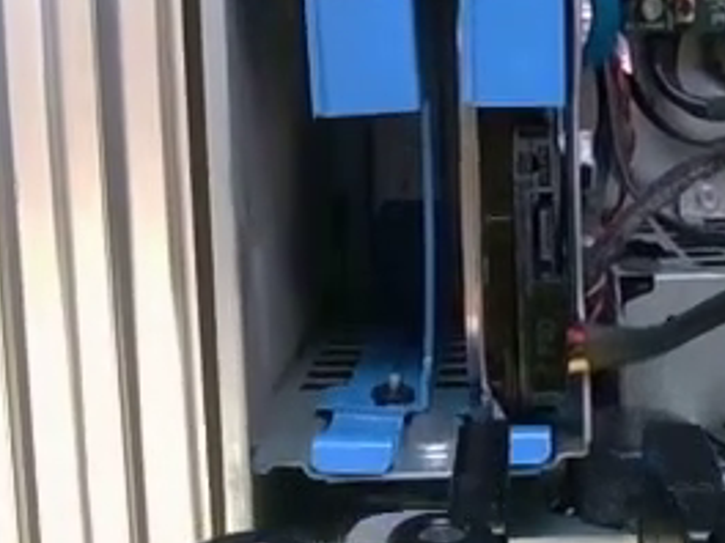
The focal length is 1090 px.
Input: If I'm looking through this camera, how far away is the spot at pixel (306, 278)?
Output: 12.0 in
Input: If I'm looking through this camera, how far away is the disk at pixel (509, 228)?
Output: 8.8 in
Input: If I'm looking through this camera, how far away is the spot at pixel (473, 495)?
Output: 5.2 in
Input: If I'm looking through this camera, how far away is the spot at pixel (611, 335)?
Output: 8.8 in
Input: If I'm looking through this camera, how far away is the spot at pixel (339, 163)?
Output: 13.8 in
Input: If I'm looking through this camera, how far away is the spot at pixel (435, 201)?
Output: 9.7 in
